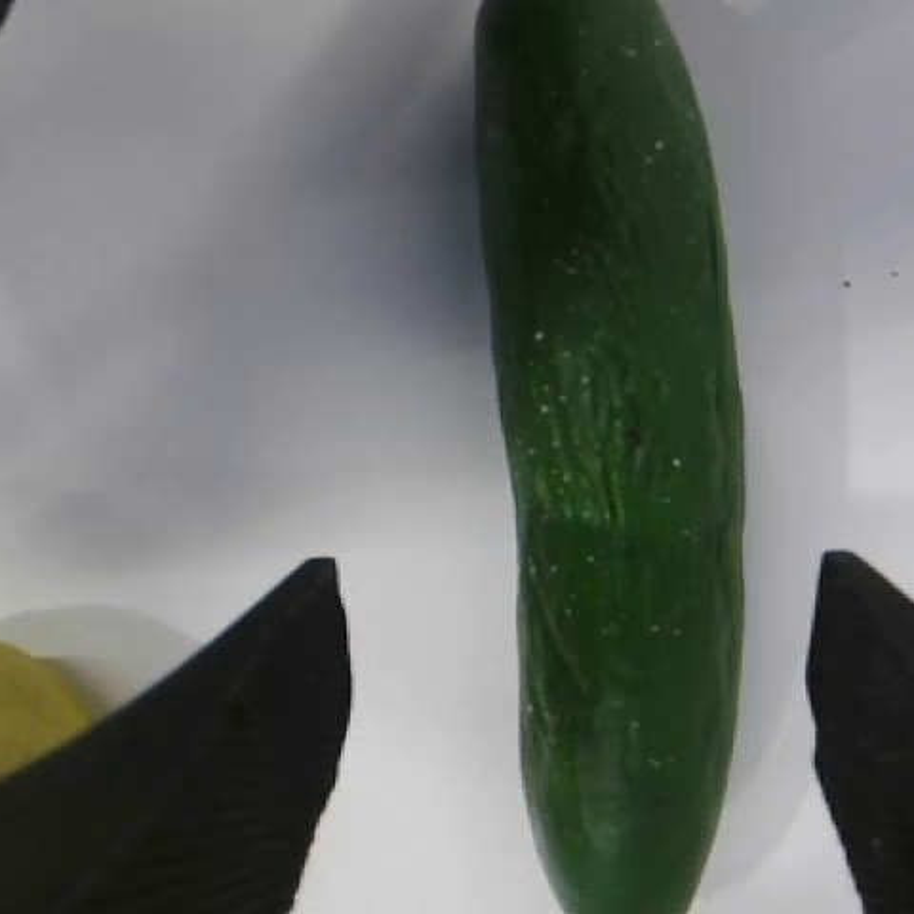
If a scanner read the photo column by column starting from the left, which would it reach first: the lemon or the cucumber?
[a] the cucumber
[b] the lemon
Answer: [b] the lemon
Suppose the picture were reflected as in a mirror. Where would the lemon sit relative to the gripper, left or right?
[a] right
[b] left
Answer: [a] right
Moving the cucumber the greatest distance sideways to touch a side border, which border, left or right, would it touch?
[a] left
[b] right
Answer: [a] left
